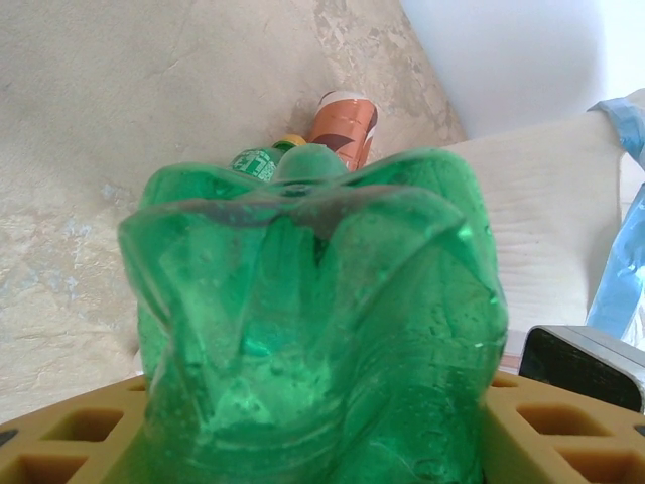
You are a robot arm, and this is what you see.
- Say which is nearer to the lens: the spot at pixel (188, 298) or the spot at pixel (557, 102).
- The spot at pixel (188, 298)
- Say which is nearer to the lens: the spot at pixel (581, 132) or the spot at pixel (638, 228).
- The spot at pixel (638, 228)
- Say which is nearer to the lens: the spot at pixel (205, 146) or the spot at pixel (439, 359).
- The spot at pixel (439, 359)
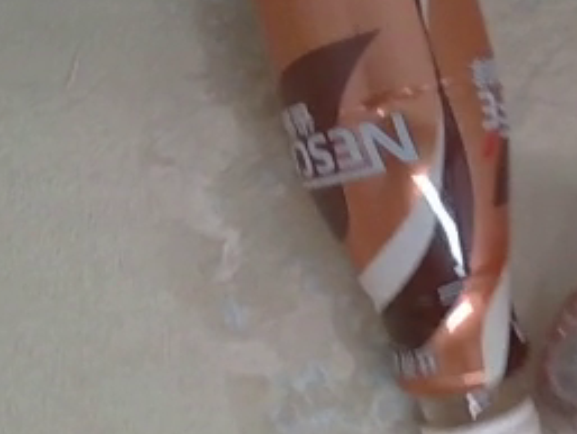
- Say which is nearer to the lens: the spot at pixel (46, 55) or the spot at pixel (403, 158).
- The spot at pixel (403, 158)
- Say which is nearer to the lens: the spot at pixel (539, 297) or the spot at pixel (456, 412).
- The spot at pixel (456, 412)
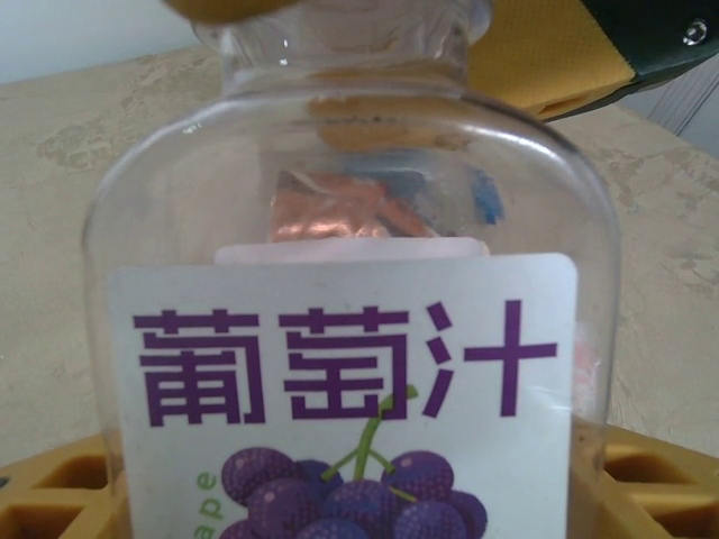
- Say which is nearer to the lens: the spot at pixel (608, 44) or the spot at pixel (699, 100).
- The spot at pixel (608, 44)
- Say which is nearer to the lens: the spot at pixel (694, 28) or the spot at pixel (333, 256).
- The spot at pixel (333, 256)
